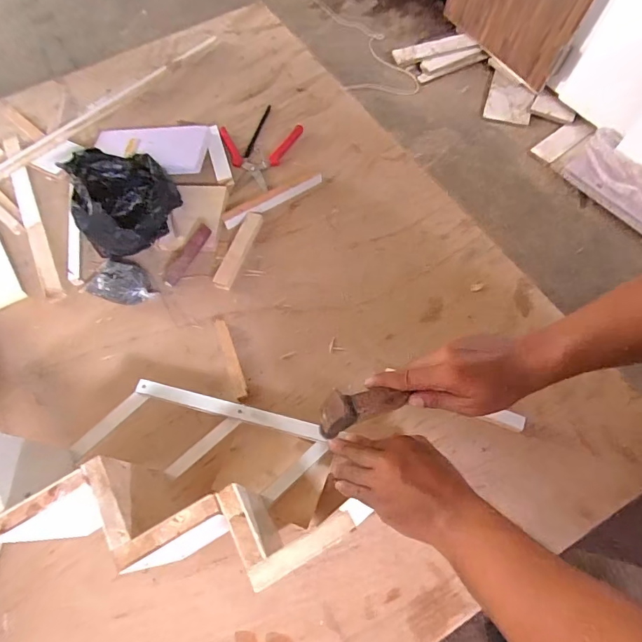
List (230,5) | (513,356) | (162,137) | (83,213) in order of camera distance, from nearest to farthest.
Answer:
(513,356)
(83,213)
(162,137)
(230,5)

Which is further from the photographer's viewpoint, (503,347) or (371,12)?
(371,12)

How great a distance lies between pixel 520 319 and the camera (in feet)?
2.012

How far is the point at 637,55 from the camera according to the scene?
1566 millimetres

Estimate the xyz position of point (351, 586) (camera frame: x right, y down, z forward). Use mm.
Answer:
(34, 298, 484)

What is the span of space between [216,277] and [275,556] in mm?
421

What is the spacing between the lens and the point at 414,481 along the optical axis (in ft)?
1.348

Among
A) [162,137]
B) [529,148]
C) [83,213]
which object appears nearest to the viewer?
[83,213]

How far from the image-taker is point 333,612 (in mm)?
473

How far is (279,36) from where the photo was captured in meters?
0.909

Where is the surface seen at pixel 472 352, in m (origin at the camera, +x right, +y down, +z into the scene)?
(0.154, 0.032, 0.439)

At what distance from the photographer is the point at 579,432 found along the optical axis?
0.538 metres

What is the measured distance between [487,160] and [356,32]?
36.44 inches

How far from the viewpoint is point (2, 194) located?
74.3 cm

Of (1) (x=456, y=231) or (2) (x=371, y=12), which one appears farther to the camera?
(2) (x=371, y=12)

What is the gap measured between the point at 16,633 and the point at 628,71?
2263 mm

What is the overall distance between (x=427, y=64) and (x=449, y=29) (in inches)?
13.65

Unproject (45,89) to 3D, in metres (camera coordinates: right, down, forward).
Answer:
(-0.560, -0.470, 0.875)

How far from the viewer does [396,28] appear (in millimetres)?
2021

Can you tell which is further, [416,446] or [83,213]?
[83,213]

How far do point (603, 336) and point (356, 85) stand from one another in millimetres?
1796

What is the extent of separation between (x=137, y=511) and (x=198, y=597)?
11.9cm

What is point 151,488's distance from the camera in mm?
502
